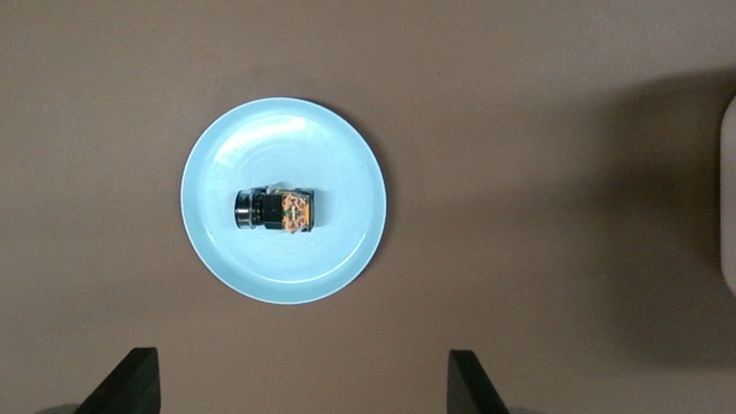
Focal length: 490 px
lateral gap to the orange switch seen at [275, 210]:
Left 4 cm.
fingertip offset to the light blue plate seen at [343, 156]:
Right 2 cm; up 7 cm; forward 27 cm.
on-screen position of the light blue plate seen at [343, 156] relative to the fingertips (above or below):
Above.
